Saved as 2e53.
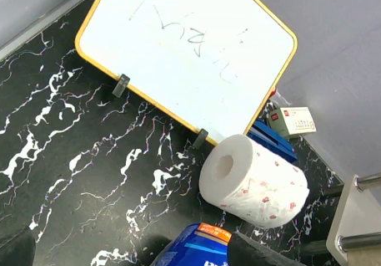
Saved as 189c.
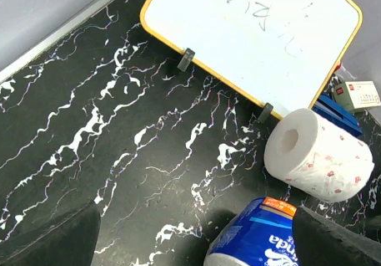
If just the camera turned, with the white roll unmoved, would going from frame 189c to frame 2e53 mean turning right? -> yes
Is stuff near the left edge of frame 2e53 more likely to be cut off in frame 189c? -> no
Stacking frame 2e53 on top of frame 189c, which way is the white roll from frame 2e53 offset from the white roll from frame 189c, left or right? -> left
